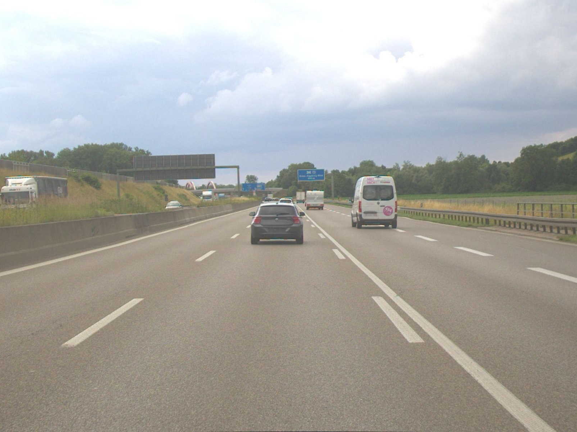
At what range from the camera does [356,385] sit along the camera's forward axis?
1022 centimetres

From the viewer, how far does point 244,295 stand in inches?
766

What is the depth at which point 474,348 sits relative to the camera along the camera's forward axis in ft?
41.5

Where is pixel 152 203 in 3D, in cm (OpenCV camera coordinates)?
(-665, -61, 6041)

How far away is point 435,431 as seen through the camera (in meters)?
8.14

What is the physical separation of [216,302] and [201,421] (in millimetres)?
9756

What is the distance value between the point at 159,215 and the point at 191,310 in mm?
41891

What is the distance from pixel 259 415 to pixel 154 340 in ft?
16.2

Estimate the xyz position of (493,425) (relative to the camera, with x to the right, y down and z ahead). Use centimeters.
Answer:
(139, 141, 837)

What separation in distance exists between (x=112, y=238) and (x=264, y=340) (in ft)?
98.5

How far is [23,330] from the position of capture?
47.8ft

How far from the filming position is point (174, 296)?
63.4 ft

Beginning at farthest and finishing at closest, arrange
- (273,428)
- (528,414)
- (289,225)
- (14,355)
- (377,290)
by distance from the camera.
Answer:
(289,225) > (377,290) > (14,355) > (528,414) > (273,428)

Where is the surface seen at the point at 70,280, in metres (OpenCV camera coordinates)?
(-4.14, 1.22, 23.52)

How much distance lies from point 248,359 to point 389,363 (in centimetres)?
135

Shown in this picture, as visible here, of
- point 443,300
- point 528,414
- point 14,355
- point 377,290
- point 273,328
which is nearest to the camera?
point 528,414

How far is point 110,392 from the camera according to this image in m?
9.80

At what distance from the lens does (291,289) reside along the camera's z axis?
68.4ft

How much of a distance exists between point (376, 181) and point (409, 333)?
154ft

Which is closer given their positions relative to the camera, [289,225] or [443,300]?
[443,300]

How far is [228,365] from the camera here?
11.4m

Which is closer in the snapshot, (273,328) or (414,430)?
(414,430)

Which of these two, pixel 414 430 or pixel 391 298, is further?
pixel 391 298
